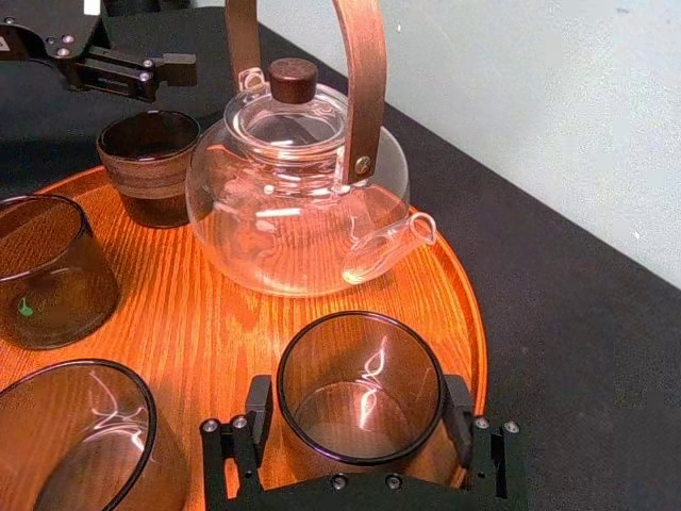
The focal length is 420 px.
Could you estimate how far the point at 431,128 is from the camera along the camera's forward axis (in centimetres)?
44.6

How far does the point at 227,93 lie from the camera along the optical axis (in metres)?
0.482

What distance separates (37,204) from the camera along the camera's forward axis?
0.240 meters

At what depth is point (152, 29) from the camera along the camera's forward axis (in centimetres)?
62.2

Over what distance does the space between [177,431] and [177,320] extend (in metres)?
0.070

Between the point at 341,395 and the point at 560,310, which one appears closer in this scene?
the point at 341,395

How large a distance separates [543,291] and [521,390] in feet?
0.278

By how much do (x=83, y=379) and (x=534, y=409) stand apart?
22.4 centimetres

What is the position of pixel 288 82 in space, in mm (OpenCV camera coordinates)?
(-29, -97, 225)

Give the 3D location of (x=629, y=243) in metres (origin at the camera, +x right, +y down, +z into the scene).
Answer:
(0.222, -0.015, 0.321)

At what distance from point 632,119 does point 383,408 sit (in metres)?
0.261

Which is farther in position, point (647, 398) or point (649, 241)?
point (649, 241)

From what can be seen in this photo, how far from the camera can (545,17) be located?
0.307 metres

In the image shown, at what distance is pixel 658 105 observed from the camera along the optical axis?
0.890 ft

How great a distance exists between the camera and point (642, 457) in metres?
0.215

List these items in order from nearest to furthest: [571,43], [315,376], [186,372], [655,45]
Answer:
[315,376]
[186,372]
[655,45]
[571,43]

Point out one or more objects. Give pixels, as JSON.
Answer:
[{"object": "glass", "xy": [355, 357]}]

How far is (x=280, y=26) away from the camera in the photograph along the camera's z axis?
0.623 m
